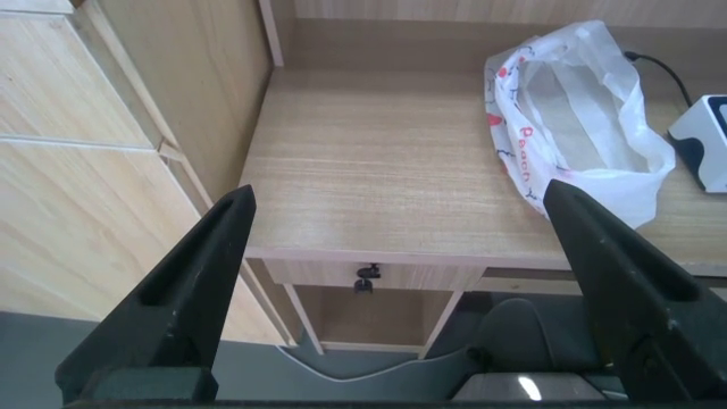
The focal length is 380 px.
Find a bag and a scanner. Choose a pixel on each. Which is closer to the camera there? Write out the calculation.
Bag: at (568, 114), depth: about 54.3 cm
Scanner: at (708, 135), depth: about 46.2 cm
Depths: 46.2 < 54.3
Answer: scanner
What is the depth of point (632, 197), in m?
0.383
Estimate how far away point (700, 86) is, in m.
0.587
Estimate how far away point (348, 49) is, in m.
0.630
